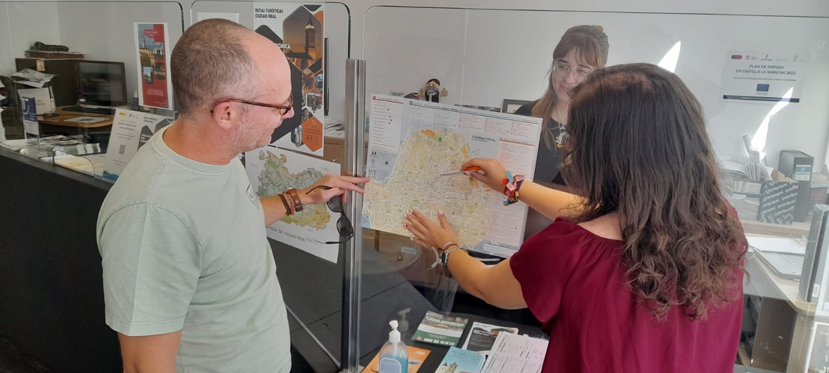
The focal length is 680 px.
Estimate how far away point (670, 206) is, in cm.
114.9
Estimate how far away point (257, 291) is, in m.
1.404
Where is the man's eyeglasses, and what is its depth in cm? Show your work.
Location: (267, 105)
Opposite edges: (220, 101), (292, 106)
Size in the image = √((292 − 220)² + (106 − 101)²) = 72 px
True size ≈ 14.3 cm
Depth = focal length × true size ÷ size in the image = 680 × 14.3 ÷ 72 = 135.1 cm
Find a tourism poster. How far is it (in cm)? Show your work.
Location: (298, 176)
Opposite edges: (265, 146), (332, 262)
Size in the image = √((332 − 265)² + (262 − 146)²) = 134 px
True size ≈ 35.6 cm
Depth = focal length × true size ÷ size in the image = 680 × 35.6 ÷ 134 = 180.7 cm
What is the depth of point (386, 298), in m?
1.843
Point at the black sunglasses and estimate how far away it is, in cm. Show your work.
Location: (343, 219)
Opposite edges: (324, 185), (348, 240)
Size in the image = √((348 − 324)² + (240 − 185)²) = 60 px
True size ≈ 15.3 cm
Depth = focal length × true size ÷ size in the image = 680 × 15.3 ÷ 60 = 173.4 cm
